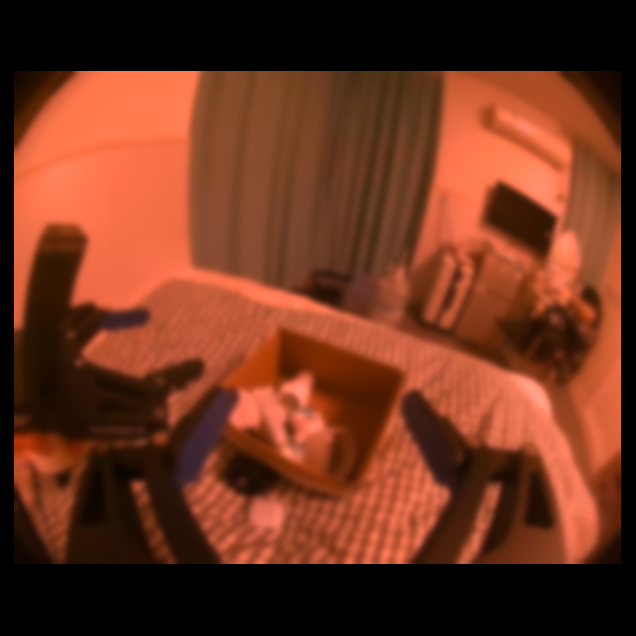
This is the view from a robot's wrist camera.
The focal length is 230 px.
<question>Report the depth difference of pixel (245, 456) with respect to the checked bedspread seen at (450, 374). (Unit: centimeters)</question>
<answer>Looks like -10.3 centimeters.</answer>
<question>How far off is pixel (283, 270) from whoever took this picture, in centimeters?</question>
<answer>Looks like 176.3 centimeters.</answer>
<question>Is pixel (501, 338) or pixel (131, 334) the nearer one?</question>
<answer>Pixel (131, 334) is in front.</answer>
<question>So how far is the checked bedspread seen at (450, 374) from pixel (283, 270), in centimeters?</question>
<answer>approx 155.1 centimeters</answer>
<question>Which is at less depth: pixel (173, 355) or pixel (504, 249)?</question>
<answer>The closer one is pixel (173, 355).</answer>
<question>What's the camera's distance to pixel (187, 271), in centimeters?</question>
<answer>Maybe 83.4 centimeters.</answer>
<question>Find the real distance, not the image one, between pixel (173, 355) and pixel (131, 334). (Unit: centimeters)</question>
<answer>It's about 14.5 centimeters.</answer>
